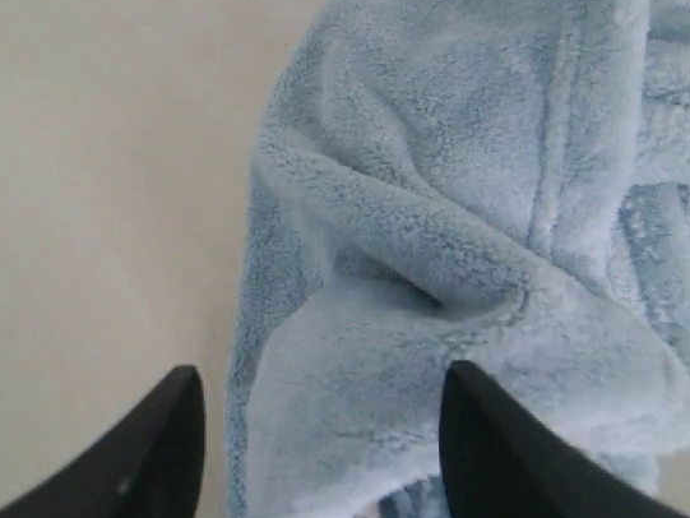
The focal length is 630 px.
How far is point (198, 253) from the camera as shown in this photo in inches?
12.31

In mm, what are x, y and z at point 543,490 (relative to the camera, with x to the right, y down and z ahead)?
(24, 28, 77)

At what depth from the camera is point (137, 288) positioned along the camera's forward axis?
32.0 centimetres

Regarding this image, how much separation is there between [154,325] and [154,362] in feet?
0.06

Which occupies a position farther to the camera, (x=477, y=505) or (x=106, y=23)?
(x=106, y=23)

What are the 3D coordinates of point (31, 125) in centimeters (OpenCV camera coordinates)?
(-19.3, -8.2, 38.1)

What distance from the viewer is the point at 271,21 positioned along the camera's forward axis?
336 millimetres

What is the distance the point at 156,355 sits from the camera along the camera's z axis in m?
0.31

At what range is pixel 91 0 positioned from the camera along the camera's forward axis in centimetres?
39.3

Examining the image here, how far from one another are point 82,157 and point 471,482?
0.32 m

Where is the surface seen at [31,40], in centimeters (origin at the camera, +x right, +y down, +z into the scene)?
(-20.5, -14.3, 40.3)

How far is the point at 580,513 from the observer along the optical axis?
0.07 metres

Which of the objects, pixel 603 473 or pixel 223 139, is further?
pixel 223 139

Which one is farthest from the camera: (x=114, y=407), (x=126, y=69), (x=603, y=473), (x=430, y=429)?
(x=126, y=69)

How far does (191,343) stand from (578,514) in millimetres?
251

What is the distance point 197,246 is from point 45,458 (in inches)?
5.09

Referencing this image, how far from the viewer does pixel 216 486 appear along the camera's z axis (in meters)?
0.28

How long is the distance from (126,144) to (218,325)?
125 millimetres

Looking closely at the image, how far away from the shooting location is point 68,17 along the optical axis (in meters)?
0.40

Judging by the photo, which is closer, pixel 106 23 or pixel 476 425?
pixel 476 425

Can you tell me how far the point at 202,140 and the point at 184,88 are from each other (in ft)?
0.12

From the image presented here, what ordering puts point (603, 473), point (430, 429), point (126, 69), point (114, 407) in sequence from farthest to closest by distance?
1. point (126, 69)
2. point (114, 407)
3. point (430, 429)
4. point (603, 473)

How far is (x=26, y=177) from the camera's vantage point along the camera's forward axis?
37.0 cm
